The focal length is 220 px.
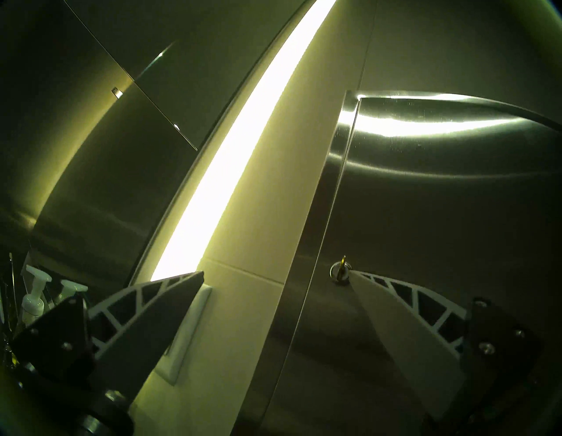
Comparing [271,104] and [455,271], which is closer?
[455,271]

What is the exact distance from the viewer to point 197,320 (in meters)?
0.233

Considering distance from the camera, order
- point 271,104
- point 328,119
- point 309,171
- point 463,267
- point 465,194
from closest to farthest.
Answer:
point 463,267, point 465,194, point 309,171, point 328,119, point 271,104

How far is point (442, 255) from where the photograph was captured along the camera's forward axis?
6.89 inches

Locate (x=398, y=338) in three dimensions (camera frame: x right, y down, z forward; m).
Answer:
(0.045, 0.045, 0.071)

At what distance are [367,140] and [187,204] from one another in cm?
24.8

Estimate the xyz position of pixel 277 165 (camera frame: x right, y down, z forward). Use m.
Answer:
(0.000, -0.071, 0.301)

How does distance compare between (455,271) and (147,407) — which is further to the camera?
(147,407)

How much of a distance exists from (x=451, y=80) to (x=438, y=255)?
281 mm

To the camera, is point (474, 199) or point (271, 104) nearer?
point (474, 199)

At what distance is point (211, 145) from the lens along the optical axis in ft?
0.976

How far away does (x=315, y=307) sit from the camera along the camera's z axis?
196mm

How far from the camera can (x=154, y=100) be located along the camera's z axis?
2.172ft

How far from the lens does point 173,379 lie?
0.687 feet

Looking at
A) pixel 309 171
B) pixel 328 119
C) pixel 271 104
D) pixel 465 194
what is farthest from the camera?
pixel 271 104

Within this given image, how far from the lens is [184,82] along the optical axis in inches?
26.00

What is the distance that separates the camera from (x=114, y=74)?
0.715 m

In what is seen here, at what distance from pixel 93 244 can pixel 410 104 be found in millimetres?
558

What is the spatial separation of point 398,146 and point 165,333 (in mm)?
280

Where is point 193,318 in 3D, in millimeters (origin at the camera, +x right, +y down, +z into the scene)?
(-96, 117, 234)

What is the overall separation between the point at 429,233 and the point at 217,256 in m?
0.235

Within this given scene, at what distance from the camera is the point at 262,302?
0.220m

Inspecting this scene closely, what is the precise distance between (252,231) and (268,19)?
689mm
